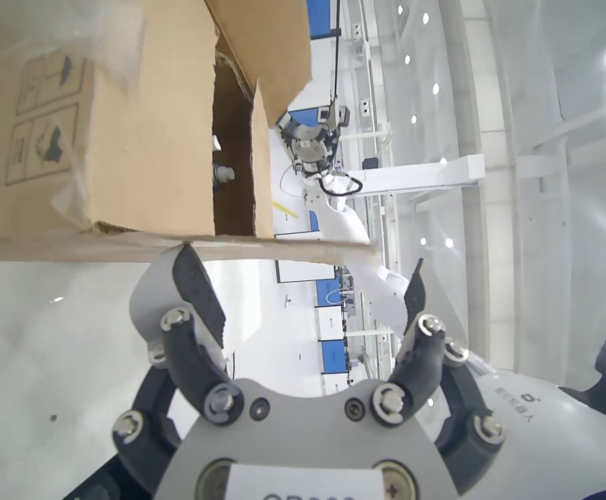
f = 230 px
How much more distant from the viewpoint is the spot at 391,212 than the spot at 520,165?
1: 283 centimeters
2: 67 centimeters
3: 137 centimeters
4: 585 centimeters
1: 283 centimeters

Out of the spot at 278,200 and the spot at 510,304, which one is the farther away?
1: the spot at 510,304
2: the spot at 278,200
1: the spot at 510,304

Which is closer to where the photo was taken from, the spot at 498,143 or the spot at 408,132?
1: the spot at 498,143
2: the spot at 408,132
1: the spot at 498,143

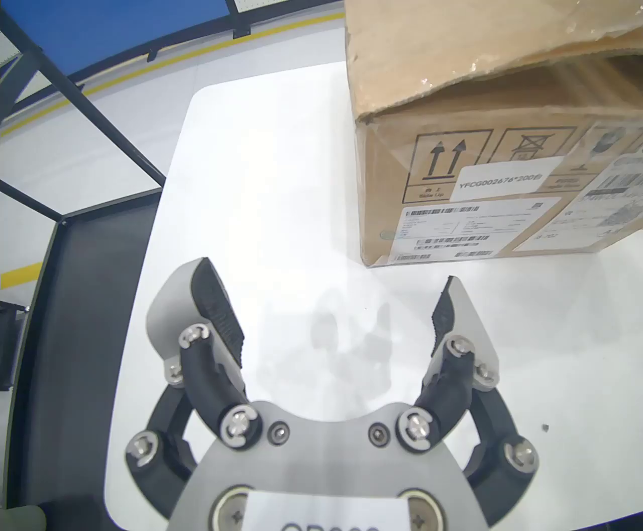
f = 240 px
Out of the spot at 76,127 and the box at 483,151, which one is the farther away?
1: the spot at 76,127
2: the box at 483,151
1: the spot at 76,127

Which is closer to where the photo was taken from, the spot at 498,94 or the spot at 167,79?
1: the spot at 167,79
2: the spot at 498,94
2: the spot at 498,94

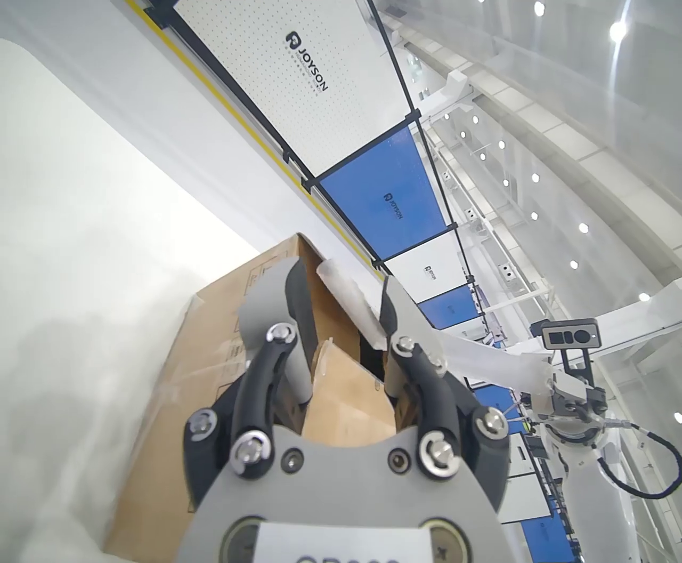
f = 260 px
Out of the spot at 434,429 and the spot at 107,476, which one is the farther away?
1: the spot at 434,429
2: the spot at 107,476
2: the spot at 107,476

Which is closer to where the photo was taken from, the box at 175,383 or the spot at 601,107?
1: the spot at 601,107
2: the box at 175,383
2: the box at 175,383

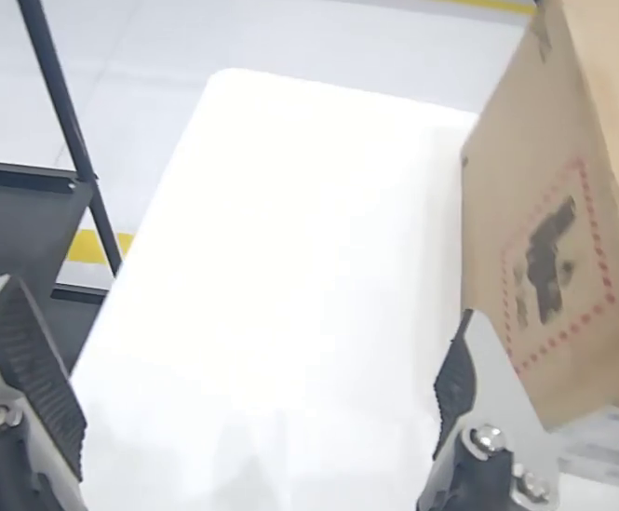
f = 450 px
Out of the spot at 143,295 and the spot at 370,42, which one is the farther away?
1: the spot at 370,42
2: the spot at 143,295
1: the spot at 370,42

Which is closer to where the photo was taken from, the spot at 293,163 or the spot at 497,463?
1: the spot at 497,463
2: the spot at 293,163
1: the spot at 497,463

